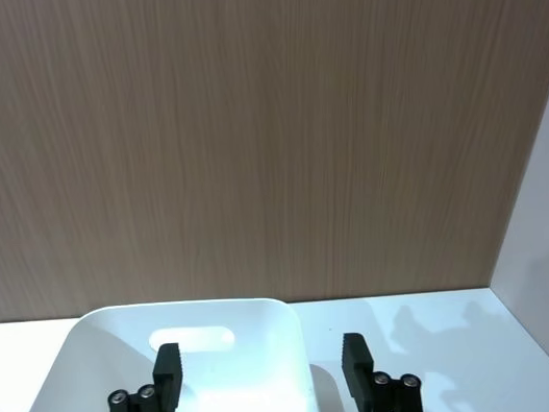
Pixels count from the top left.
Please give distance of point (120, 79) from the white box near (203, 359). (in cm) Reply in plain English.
Roughly 27.6 cm in a straight line.

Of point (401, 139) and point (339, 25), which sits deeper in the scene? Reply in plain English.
My answer is point (401, 139).

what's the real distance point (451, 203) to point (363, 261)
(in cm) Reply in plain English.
Straight line: 12.1 cm.

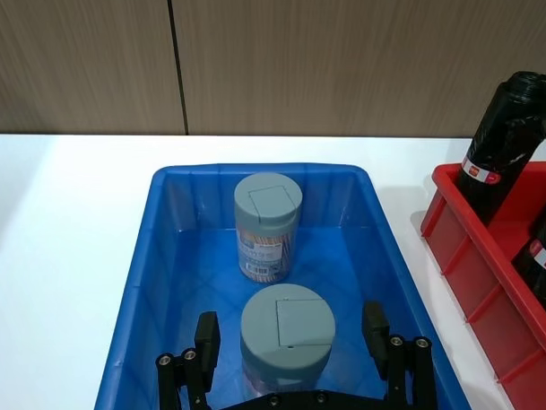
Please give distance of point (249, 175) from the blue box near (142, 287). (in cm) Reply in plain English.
Roughly 10.7 cm in a straight line.

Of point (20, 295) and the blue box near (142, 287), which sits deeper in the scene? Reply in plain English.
My answer is point (20, 295).

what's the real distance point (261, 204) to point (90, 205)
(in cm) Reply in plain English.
Straight line: 21.0 cm.

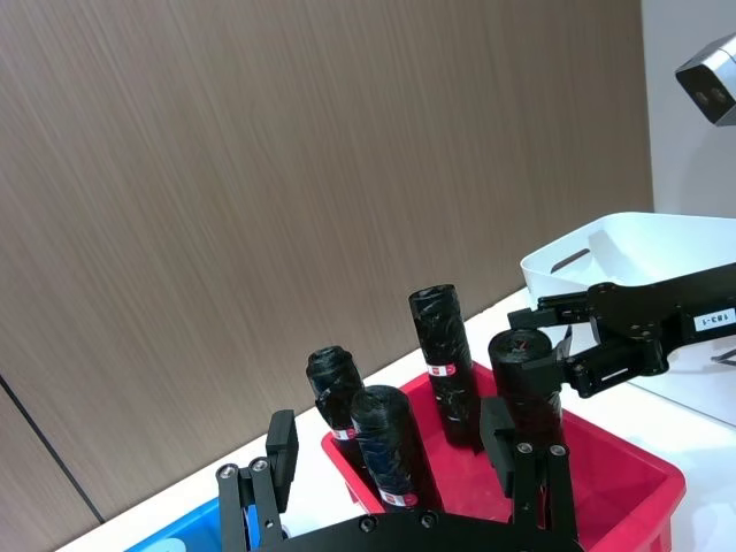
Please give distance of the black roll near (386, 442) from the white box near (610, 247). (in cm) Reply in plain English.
Roughly 47.9 cm in a straight line.

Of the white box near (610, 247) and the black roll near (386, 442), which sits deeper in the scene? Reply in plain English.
My answer is the white box.

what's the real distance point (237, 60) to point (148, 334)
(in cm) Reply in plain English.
Straight line: 31.7 cm.

